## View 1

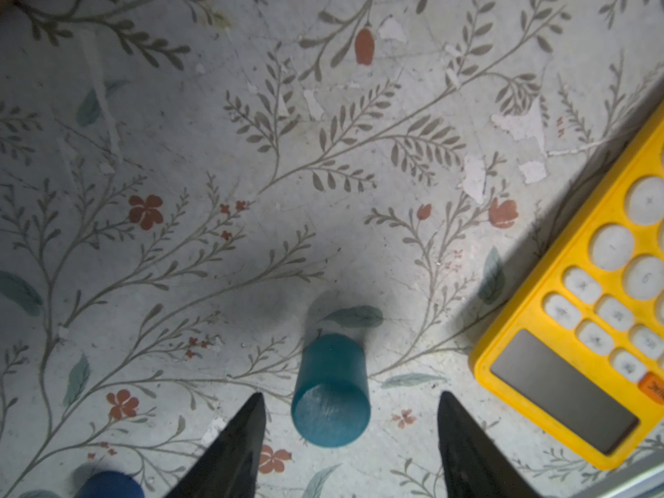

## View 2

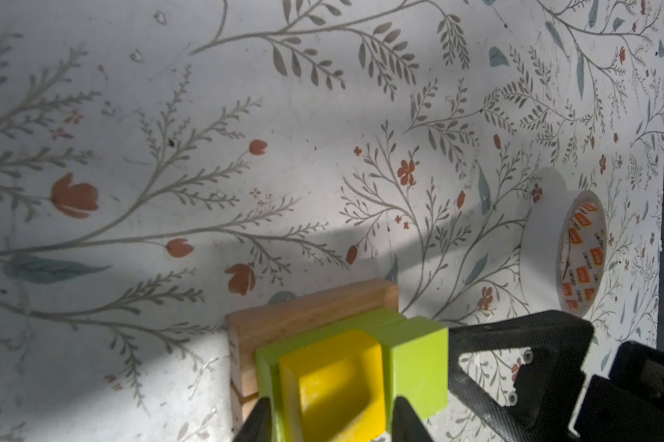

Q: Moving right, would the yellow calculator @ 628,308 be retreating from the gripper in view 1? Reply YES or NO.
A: YES
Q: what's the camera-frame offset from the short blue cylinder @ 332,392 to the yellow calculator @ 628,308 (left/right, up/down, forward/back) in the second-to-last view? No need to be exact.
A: right 116 millimeters / up 26 millimeters / forward 11 millimeters
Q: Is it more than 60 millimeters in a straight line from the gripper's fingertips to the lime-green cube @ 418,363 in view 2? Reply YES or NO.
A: NO
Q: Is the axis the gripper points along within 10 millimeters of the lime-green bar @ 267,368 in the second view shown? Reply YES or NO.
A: NO
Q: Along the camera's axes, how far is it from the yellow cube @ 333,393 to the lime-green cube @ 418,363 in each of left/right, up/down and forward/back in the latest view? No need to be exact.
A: right 30 millimeters / up 1 millimeter / forward 20 millimeters
